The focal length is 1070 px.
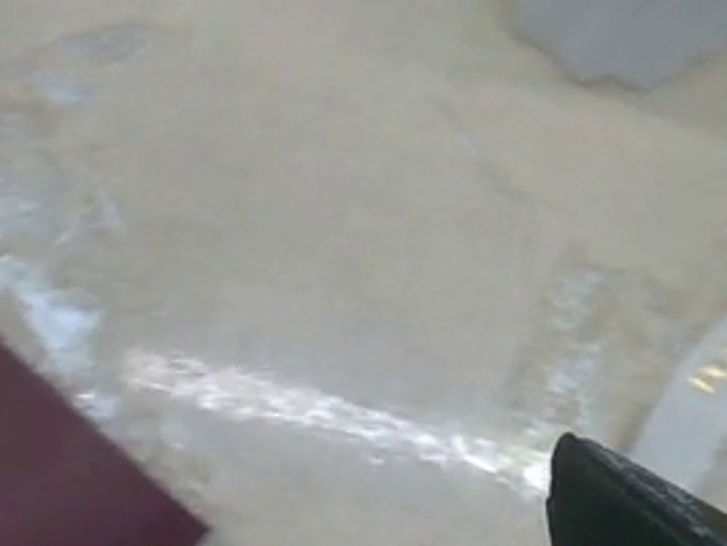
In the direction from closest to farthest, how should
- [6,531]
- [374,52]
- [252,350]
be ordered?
[6,531], [252,350], [374,52]

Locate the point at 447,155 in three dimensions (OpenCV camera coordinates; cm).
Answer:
(2.6, -3.7, 34.2)

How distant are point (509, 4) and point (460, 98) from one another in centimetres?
3.5

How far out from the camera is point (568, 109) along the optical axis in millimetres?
352

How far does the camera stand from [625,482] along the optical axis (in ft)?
0.411

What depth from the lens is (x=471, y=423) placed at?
12.75 inches

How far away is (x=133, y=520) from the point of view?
0.299m

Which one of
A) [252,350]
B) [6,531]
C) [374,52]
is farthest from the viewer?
[374,52]

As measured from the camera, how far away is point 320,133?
1.101ft

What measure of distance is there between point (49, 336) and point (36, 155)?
56mm

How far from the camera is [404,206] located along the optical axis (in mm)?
335

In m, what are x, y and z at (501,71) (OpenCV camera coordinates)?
(0.043, -0.064, 0.351)

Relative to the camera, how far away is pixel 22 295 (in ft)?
1.012

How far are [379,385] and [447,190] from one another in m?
0.065

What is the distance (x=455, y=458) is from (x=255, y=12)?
153 millimetres

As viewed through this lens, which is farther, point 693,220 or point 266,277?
point 693,220

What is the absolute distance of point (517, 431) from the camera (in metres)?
0.326

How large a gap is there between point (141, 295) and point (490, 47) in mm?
138

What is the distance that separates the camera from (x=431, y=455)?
32.0 cm

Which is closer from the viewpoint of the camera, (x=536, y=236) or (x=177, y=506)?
(x=177, y=506)

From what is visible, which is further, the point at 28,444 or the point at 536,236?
the point at 536,236

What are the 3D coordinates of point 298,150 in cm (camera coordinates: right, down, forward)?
(-2.1, -3.8, 33.3)

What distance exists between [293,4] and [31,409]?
0.497ft
